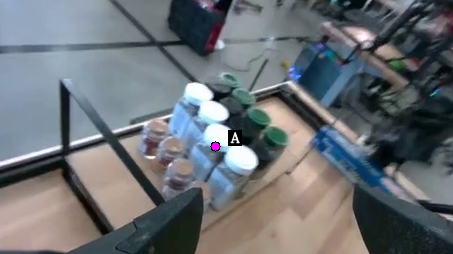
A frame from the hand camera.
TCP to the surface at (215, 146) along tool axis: 276 millimetres
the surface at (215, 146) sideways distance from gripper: 60 millimetres to the left
